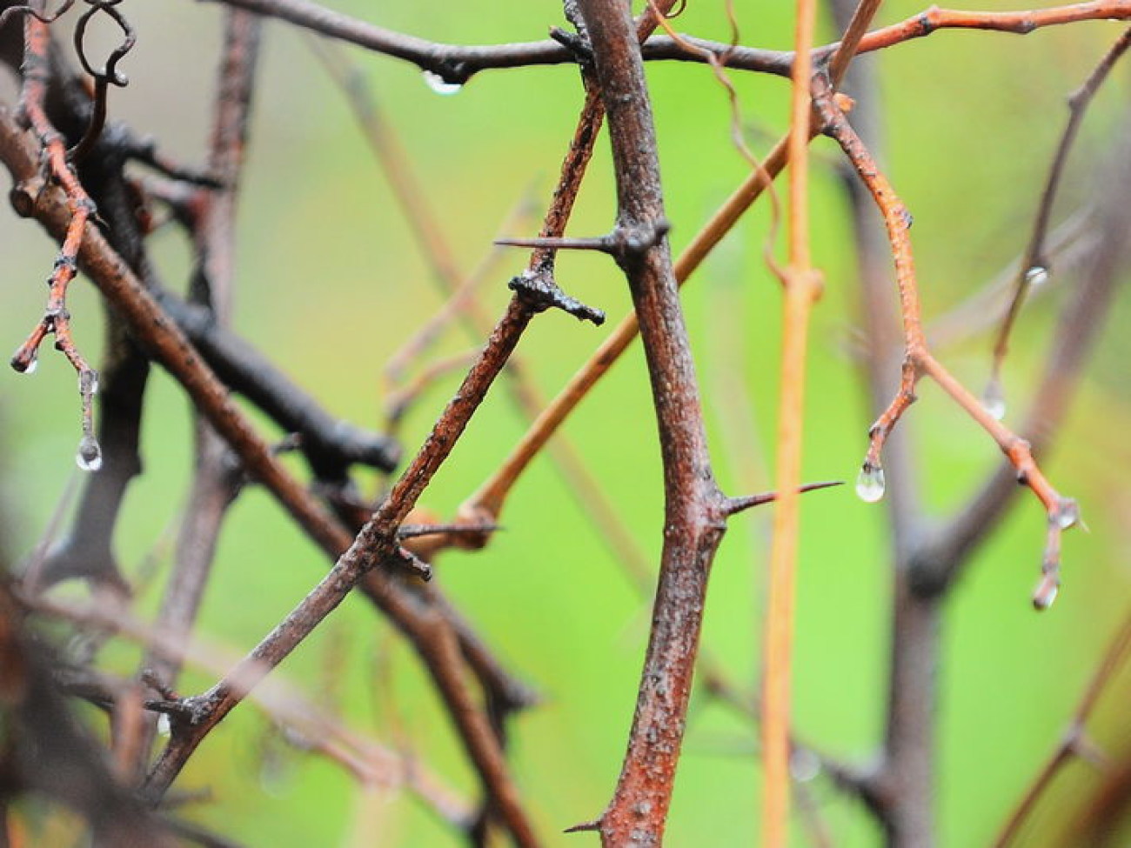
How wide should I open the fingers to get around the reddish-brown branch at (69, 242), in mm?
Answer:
3 millimeters, roughly.
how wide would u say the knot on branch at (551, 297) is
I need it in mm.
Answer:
I'd say 4 millimeters.
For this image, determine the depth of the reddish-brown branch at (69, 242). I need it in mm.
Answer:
Maybe 252 millimeters.
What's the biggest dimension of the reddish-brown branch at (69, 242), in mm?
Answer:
Roughly 61 millimeters.
